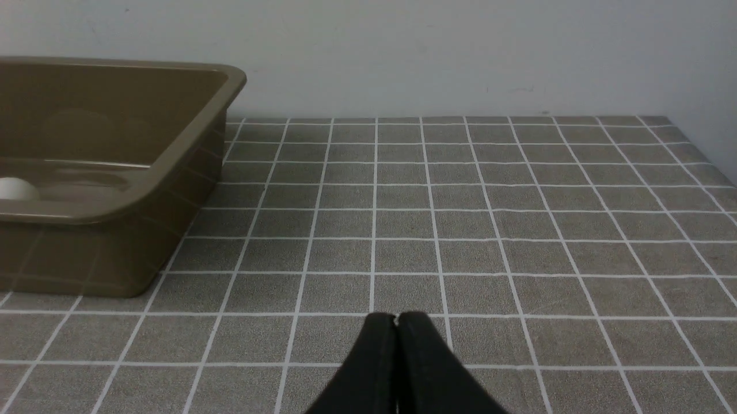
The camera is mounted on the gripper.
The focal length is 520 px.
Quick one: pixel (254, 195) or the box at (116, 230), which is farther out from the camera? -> pixel (254, 195)
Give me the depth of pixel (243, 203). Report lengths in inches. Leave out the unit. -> 17
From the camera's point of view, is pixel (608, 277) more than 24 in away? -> Nope.
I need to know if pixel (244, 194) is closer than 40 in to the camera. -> Yep.
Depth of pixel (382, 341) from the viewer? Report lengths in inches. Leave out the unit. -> 4
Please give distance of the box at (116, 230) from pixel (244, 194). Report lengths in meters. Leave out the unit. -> 0.15
